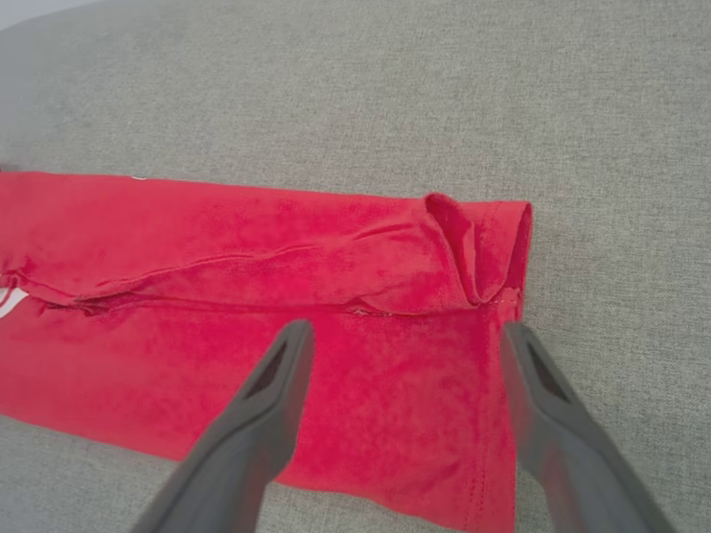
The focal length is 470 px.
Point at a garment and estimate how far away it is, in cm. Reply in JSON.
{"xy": [220, 264], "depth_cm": 23.7}
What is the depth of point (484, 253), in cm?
19.9
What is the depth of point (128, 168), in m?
0.313
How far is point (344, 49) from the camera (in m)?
0.309
